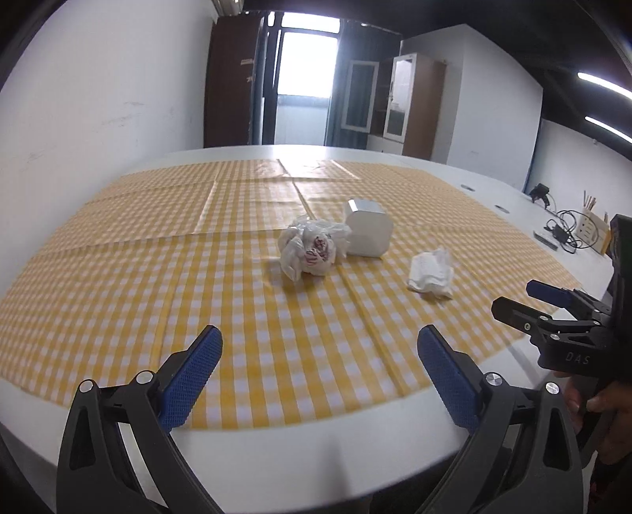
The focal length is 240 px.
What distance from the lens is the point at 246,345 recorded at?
182 millimetres

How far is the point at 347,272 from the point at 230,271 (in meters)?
0.132

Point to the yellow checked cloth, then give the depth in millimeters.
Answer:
(158, 284), 223 millimeters

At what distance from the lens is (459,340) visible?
0.661ft

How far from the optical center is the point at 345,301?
23.6 cm

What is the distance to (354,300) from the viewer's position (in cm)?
23.9

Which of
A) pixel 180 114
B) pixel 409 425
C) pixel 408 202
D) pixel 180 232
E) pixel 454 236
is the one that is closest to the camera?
pixel 409 425

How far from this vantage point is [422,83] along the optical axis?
1.844 metres

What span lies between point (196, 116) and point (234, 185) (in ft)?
5.770

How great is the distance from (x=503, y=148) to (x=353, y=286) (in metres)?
3.182

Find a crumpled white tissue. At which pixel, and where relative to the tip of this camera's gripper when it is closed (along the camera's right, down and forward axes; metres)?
[431,274], offset (0.132, -0.021, 0.132)

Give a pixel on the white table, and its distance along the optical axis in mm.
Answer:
(296, 455), 115 mm

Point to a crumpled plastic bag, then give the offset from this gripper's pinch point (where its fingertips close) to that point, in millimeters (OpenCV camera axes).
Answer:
(312, 250), offset (-6, -47, 113)

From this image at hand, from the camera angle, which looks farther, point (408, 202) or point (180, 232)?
point (408, 202)

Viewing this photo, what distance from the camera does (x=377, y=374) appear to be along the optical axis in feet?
0.560

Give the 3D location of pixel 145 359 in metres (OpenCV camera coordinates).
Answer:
(-0.142, 0.079, 0.150)

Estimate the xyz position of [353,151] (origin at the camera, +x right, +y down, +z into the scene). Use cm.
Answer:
(15.9, -50.9, 103.1)

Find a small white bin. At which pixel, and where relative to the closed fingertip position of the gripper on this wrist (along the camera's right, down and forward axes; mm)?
[367, 231], offset (59, -72, 159)

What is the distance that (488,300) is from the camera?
0.256m

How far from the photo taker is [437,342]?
3.59 inches

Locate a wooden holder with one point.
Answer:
(591, 233)

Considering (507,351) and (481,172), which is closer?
(507,351)

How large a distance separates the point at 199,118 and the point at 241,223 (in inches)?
81.85
